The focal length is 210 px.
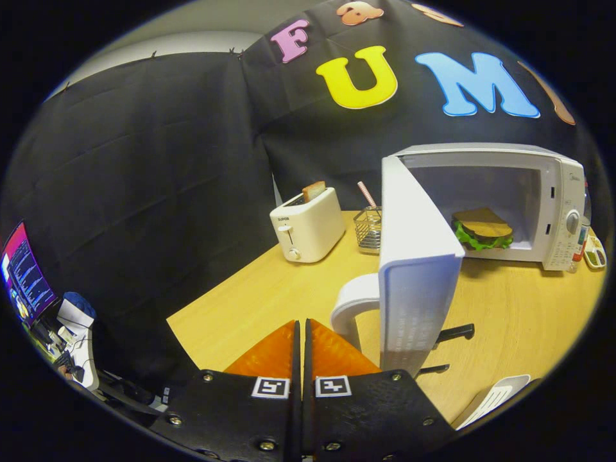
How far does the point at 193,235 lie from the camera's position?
78.5 centimetres

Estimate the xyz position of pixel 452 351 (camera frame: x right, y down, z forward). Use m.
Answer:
(0.190, 0.176, 0.178)

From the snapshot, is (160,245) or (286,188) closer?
(160,245)

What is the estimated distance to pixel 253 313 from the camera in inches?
16.16

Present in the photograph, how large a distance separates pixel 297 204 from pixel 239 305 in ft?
1.07

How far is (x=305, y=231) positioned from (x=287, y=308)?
0.676ft

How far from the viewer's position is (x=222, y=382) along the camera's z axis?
2.22 inches

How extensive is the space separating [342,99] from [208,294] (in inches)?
34.82

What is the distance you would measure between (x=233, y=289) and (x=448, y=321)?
0.52 meters

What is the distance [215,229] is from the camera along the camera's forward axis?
2.784 ft

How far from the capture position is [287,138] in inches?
34.01

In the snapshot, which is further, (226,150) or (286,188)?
(286,188)

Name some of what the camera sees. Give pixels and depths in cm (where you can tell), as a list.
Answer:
- sandwich (482, 229): 27.1 cm
- white microwave (556, 192)
- small tray (595, 251)
- white toaster (307, 224): 48.5 cm
- screen (25, 273)
- wire basket (367, 228)

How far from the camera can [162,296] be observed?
69.0 cm

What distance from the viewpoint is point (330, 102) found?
26.06 inches

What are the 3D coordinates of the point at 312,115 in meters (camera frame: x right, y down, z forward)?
(0.018, -0.537, 0.735)

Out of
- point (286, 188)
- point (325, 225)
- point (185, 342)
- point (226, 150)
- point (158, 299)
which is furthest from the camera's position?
point (286, 188)

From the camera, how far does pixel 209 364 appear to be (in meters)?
0.28
